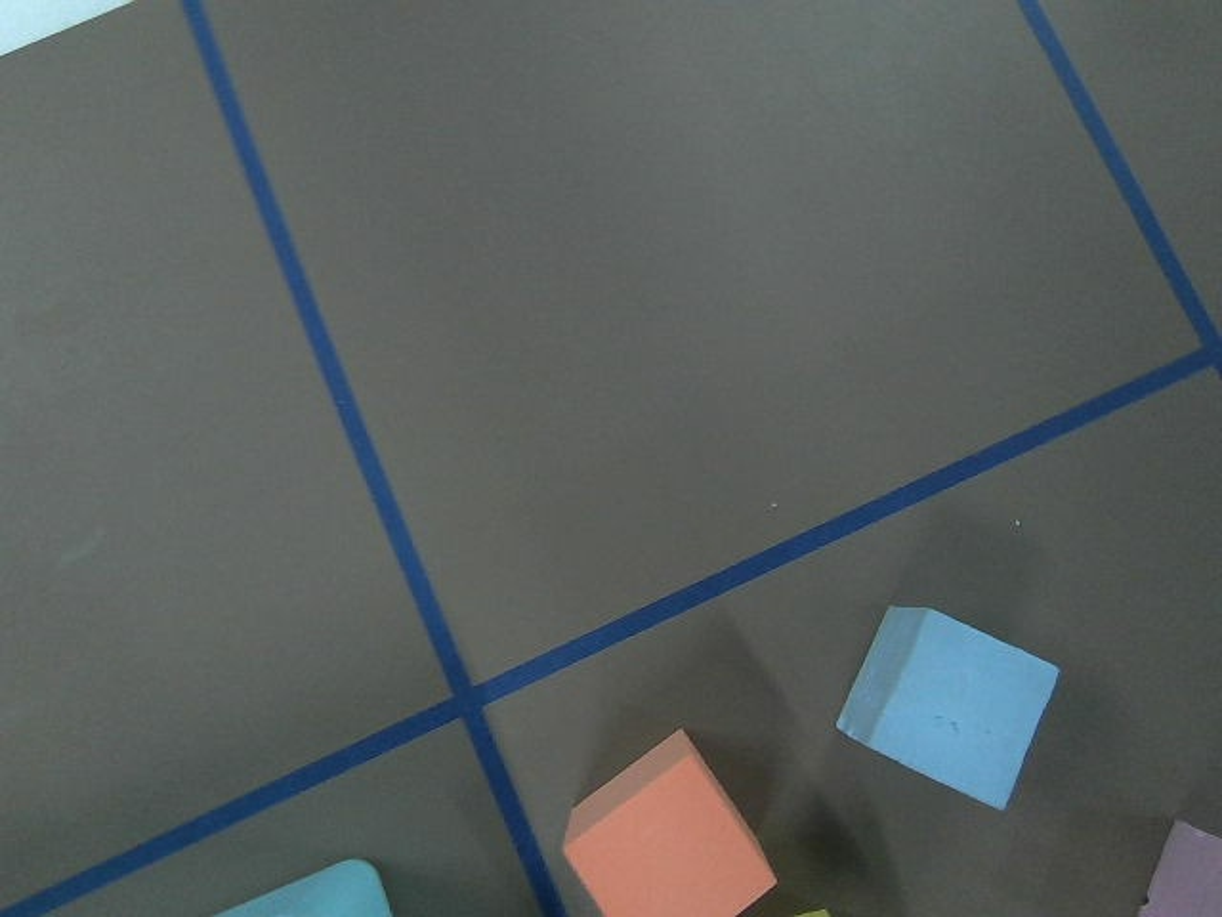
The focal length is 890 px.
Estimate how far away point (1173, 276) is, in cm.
43.8
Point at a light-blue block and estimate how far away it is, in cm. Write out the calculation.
Location: (948, 702)
Edges: (918, 770), (981, 633)
Apparent size = √((981 - 918)² + (770 - 633)²) = 151 px
True size ≈ 6.1 cm
Depth = focal length × true size / apparent size = 890 × 6.1 / 151 = 36.0 cm
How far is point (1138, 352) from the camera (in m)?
0.433
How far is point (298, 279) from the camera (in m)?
0.438
